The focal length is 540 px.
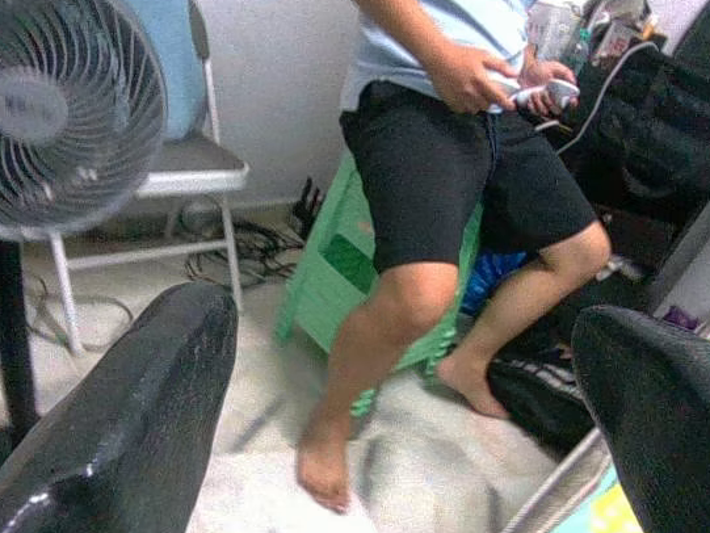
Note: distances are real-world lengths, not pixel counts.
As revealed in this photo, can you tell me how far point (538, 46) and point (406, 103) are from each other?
0.809 metres

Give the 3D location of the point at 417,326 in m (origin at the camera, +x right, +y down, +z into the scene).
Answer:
(0.097, 0.093, 0.823)

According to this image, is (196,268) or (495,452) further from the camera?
(196,268)

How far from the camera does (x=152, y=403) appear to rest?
6.5 cm

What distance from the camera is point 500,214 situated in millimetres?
1070

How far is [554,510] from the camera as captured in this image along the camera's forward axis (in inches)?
23.08

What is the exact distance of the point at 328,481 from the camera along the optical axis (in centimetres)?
95.2

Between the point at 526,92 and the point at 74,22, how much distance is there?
85.3cm

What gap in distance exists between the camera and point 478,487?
3.631 ft

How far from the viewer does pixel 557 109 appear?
1.071m

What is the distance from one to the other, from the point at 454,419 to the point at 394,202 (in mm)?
644

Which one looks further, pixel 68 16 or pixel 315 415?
pixel 315 415

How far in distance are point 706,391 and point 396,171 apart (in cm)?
82.2

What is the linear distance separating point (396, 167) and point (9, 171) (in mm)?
536

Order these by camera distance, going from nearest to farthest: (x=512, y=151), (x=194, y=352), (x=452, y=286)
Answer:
(x=194, y=352)
(x=452, y=286)
(x=512, y=151)

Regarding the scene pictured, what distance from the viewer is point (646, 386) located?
0.252 feet

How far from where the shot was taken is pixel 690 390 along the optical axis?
0.067m

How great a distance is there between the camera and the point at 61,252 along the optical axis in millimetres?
1093

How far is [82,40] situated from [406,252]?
0.491 m

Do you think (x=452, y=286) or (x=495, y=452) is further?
(x=495, y=452)

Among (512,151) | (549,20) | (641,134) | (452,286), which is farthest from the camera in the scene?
(549,20)

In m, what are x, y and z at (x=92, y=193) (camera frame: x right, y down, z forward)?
(-0.267, -0.074, 0.555)

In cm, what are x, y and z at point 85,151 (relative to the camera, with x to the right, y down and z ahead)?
(-26.5, -11.3, 53.9)
